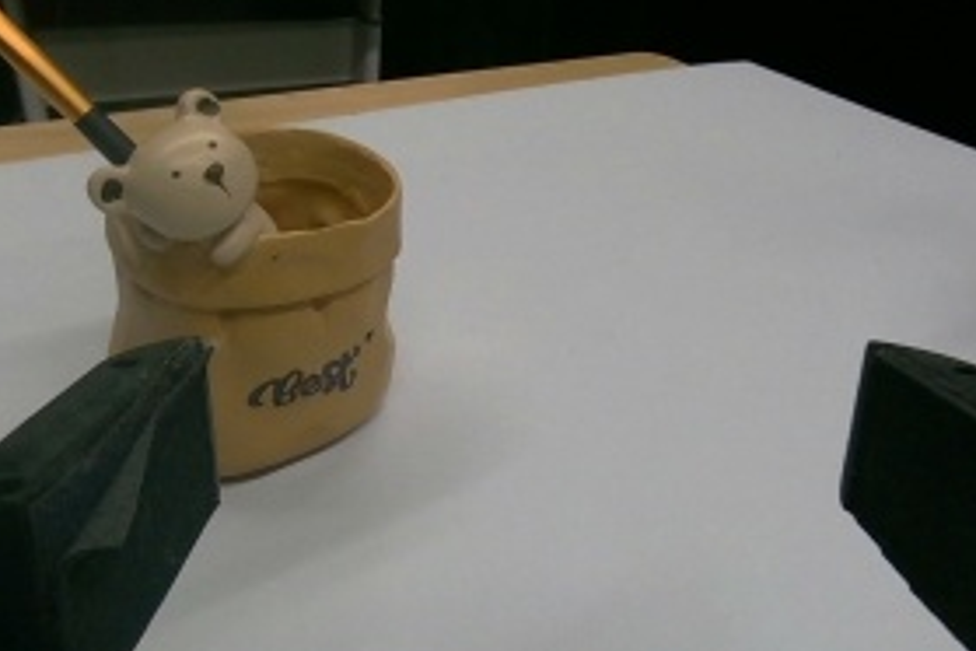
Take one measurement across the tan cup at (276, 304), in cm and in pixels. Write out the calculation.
Physical span ≈ 7.0 cm
Edges: (120, 304), (386, 304)
Apparent span = 386 - 120 = 266 px
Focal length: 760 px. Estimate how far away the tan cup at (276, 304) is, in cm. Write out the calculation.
Depth = focal length × physical span / apparent span = 760 × 7.0 / 266 = 20.0 cm
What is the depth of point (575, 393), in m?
0.267
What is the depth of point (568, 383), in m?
0.271
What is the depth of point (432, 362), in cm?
27.2
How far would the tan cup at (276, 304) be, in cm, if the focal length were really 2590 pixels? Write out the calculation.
Depth = focal length × physical span / apparent span = 2590 × 7.0 / 266 = 68.2 cm
